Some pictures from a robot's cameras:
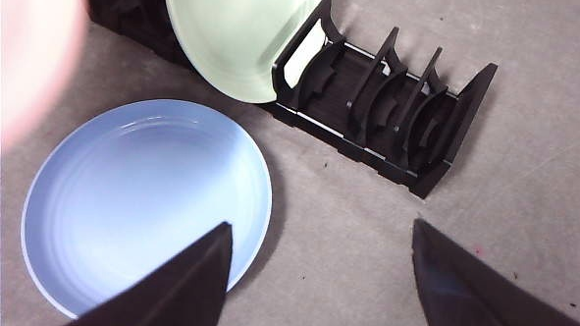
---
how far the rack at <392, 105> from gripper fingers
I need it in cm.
33.9
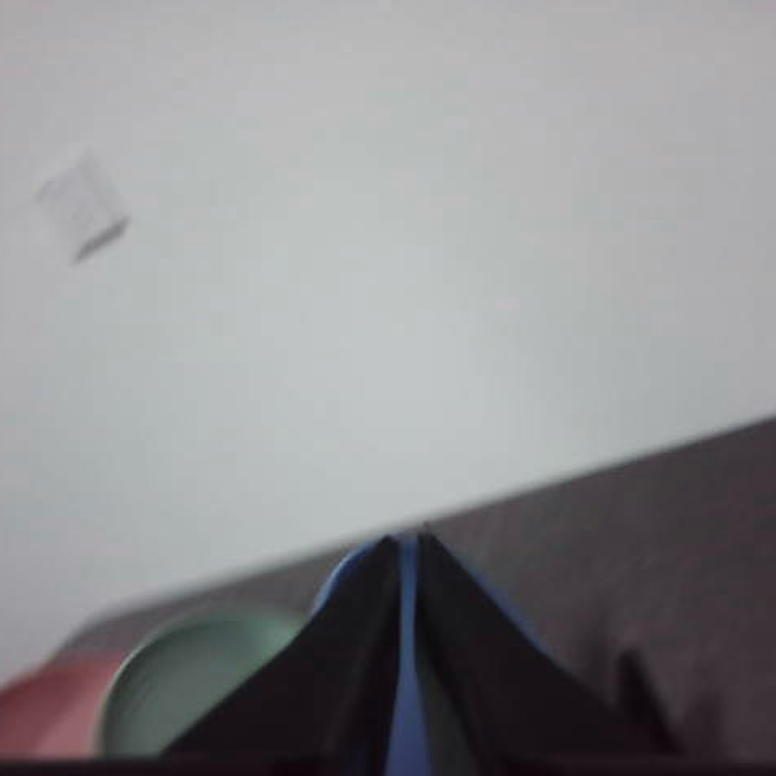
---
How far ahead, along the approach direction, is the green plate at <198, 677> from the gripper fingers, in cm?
26.2
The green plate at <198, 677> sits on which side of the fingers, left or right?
left
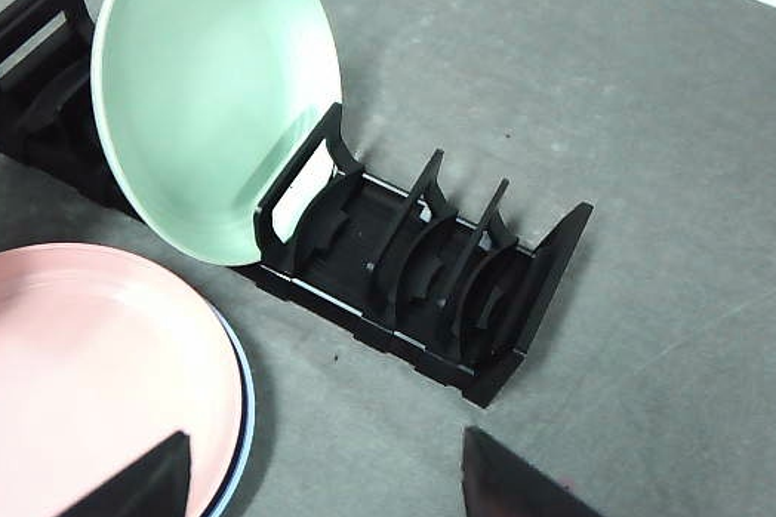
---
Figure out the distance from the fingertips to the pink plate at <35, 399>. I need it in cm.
32.8
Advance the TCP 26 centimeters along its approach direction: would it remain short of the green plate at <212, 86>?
Yes.
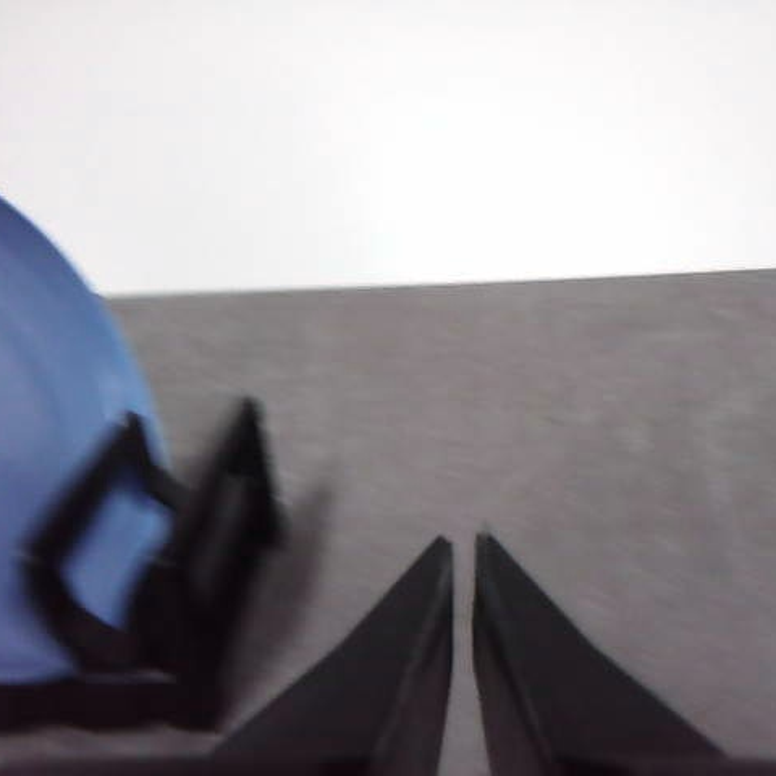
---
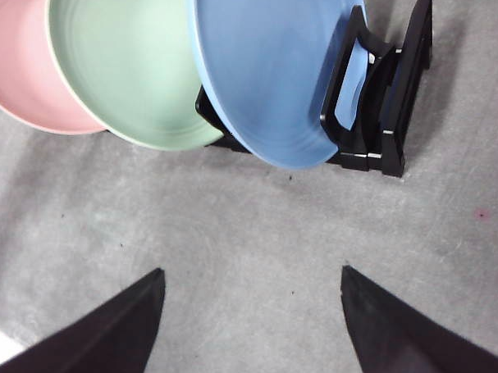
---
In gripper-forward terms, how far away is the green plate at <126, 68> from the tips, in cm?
26.2
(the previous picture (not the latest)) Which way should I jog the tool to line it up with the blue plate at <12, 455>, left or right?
left
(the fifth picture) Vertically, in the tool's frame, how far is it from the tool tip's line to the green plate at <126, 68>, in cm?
up 5.3
